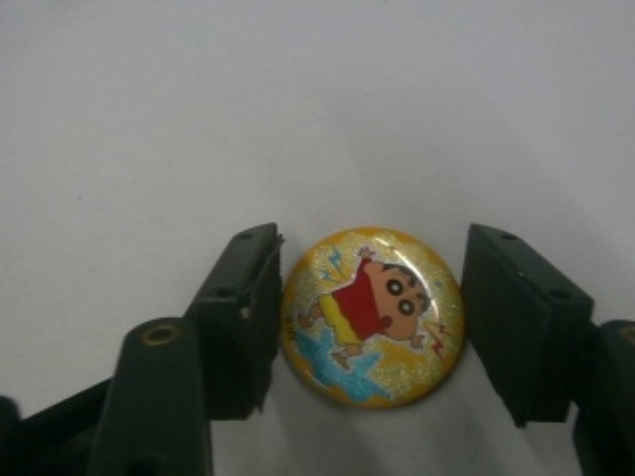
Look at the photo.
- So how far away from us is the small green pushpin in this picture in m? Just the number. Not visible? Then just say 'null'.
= null
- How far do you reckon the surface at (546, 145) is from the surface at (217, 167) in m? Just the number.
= 0.101
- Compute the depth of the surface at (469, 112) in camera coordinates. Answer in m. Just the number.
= 0.137
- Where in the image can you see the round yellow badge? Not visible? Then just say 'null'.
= (372, 316)
